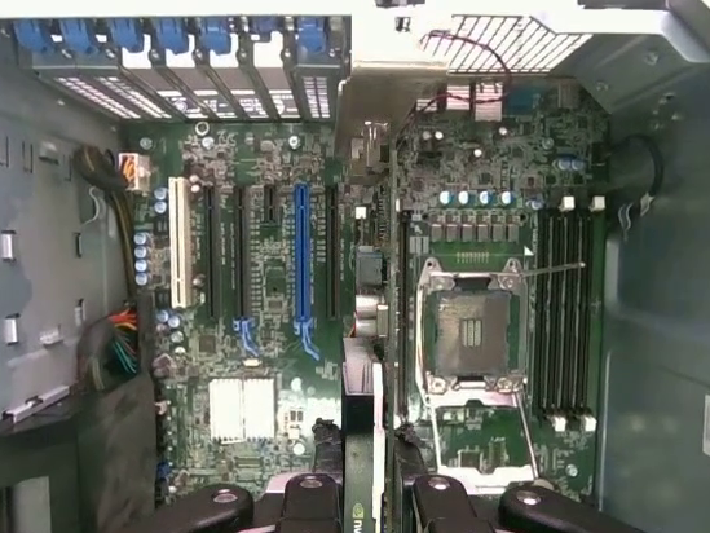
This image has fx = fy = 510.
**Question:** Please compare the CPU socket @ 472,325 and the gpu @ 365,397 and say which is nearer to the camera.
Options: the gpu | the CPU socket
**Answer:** the gpu

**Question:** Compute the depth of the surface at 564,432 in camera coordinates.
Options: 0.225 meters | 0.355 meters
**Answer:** 0.355 meters

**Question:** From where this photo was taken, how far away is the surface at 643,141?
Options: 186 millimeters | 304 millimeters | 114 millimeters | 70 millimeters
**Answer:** 304 millimeters

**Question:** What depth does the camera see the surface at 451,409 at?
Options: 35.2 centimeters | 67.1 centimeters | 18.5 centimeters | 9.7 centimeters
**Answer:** 35.2 centimeters

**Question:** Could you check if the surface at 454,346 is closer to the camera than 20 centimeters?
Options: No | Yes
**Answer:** No

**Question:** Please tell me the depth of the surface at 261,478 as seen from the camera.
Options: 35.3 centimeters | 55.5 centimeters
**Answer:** 35.3 centimeters

